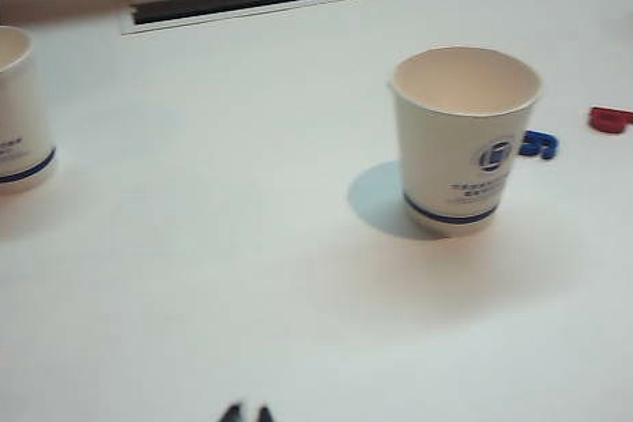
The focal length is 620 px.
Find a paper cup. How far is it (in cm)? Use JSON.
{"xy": [466, 135], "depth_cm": 29.2}
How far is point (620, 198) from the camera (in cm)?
36.4
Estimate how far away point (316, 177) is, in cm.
39.1
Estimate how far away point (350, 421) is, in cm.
25.9
